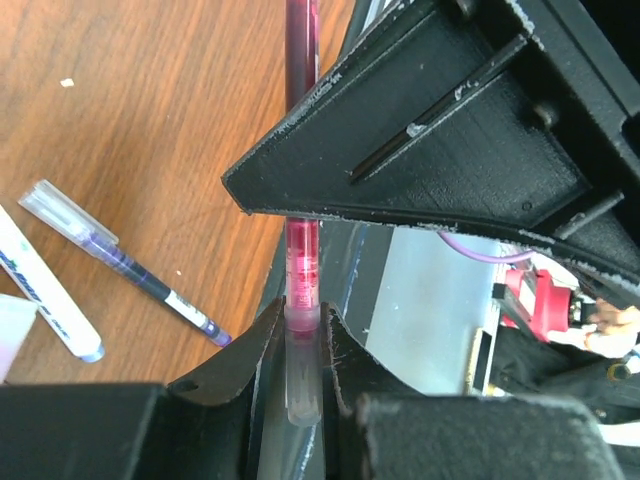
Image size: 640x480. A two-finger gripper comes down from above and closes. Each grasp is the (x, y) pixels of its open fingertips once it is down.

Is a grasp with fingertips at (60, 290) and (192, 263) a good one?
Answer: No

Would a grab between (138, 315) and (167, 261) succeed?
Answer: Yes

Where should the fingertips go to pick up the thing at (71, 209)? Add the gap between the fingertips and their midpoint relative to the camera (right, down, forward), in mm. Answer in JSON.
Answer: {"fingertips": [[122, 304], [159, 255]], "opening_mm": 32, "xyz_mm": [-101, 20, 212]}

